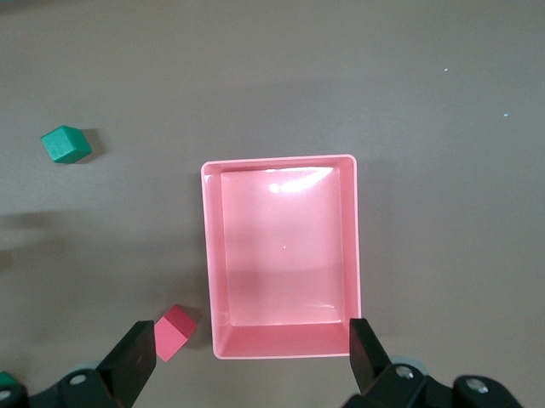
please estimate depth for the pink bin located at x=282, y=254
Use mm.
roughly 613 millimetres
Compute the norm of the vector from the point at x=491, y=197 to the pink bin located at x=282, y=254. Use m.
roughly 0.393 metres
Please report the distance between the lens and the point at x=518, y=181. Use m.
roughly 0.585 metres
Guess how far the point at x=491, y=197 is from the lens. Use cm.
roughly 59.0 centimetres
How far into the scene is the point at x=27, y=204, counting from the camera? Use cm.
roughly 62.8 centimetres
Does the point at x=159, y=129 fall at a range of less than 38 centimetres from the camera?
nope
